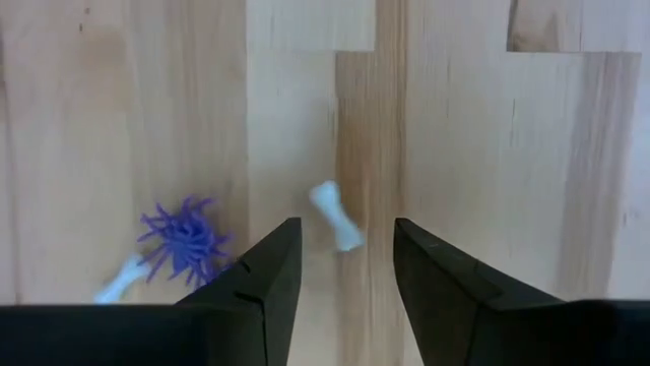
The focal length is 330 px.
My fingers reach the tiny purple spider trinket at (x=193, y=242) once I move 56 millimetres to the left, 6 millimetres down and 7 millimetres forward.
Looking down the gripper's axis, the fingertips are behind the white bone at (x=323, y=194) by 13 millimetres.
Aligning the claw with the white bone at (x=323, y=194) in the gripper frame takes 10 millimetres to the left and 10 millimetres up.
